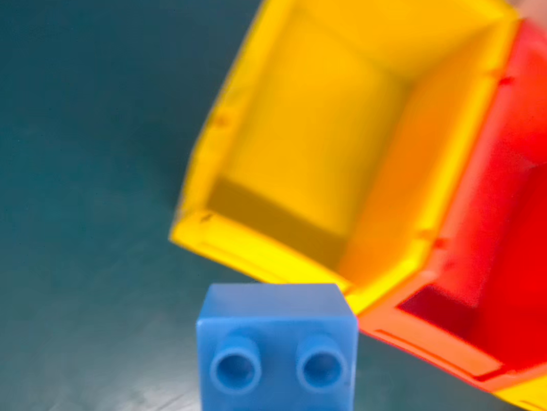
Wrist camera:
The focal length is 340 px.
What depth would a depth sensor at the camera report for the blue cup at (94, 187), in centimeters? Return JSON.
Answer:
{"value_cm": null}
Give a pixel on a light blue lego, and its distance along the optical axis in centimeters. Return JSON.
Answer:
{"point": [277, 378], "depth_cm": 6.7}
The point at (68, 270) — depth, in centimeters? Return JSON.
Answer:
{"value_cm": 21.1}
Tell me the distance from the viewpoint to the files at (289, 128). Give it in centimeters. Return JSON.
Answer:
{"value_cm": null}
